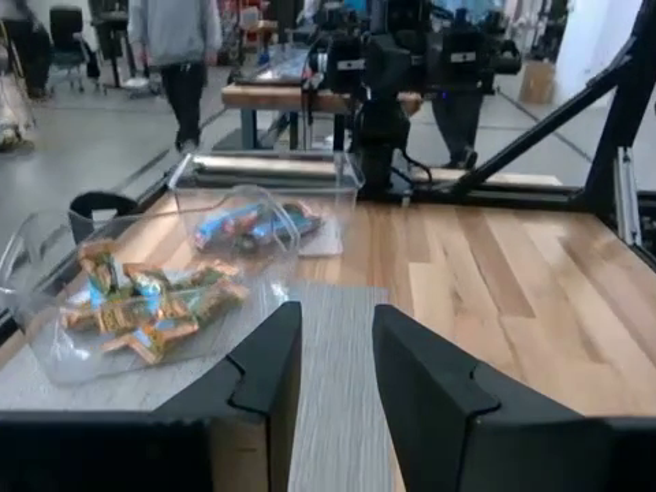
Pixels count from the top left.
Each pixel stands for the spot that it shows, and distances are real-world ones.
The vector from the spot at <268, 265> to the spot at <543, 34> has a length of 5.224 m.
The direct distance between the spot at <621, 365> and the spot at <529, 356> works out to 0.085 m.
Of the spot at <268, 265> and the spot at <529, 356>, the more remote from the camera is the spot at <268, 265>.
